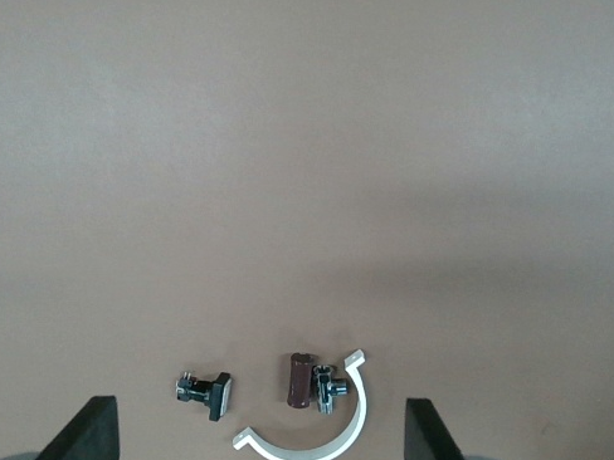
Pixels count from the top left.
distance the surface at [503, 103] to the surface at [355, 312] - 12 inches
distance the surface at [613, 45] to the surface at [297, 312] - 19 inches
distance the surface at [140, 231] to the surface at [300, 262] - 8 inches
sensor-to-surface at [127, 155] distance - 22 inches
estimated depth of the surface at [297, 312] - 23 inches
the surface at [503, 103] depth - 22 inches
